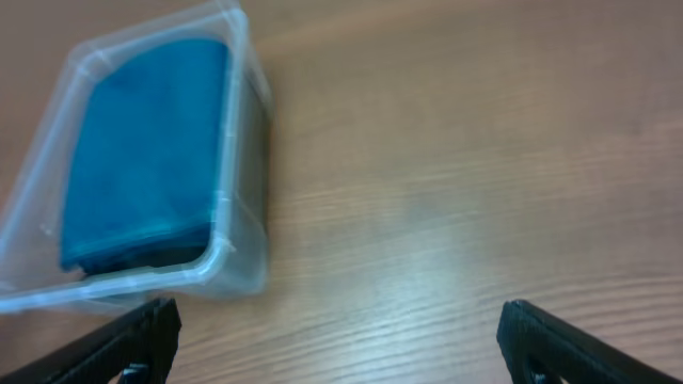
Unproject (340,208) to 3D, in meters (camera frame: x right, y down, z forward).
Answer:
(0.003, 0.023, 0.450)

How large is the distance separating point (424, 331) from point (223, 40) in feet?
1.52

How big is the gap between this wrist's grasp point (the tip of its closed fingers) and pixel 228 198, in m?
0.27

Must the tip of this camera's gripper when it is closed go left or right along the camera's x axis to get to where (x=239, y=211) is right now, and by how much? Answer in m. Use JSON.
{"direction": "left", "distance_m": 0.106}

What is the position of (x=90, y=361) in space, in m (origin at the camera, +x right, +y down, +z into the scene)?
(-0.045, 0.031, 0.062)

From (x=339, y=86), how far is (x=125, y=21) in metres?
0.46

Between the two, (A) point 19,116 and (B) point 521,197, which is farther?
(A) point 19,116

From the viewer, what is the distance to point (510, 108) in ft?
1.51

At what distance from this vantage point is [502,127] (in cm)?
45.0

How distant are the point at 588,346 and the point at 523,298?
32.6 centimetres

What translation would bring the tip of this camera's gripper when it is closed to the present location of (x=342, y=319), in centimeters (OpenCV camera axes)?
(0.4, 10.8, 28.8)

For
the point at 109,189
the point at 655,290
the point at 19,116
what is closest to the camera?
the point at 655,290

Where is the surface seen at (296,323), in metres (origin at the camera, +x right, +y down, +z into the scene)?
(-0.048, 0.151, 0.393)

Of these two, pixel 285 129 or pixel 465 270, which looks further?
pixel 285 129

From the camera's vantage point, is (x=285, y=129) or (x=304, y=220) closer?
(x=304, y=220)

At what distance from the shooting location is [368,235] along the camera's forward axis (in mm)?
423

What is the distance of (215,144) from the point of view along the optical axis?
386 mm

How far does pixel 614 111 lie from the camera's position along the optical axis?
42.1 centimetres

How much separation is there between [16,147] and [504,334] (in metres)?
0.93

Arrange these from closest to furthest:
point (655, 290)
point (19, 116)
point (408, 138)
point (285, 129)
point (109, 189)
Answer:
point (655, 290), point (109, 189), point (408, 138), point (285, 129), point (19, 116)

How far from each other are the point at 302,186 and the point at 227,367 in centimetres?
23.8

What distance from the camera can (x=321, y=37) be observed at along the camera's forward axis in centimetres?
62.9

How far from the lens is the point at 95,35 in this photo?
0.69m

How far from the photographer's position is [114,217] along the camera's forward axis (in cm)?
38.5

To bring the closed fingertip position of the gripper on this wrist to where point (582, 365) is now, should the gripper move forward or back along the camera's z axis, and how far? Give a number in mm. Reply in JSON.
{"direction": "back", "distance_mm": 31}

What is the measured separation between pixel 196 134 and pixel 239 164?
5.8cm

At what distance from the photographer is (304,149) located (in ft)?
1.68
